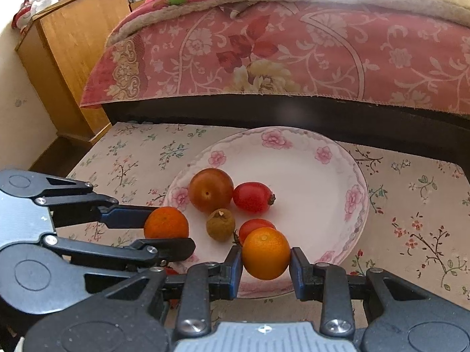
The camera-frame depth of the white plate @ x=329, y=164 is 23.2 cm.
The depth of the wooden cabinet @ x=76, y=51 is 51.5 cm.
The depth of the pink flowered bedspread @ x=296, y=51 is 23.3 cm.
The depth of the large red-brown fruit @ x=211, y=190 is 21.0 cm.
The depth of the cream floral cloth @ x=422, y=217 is 19.4 cm.
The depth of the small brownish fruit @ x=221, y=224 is 20.0 cm.
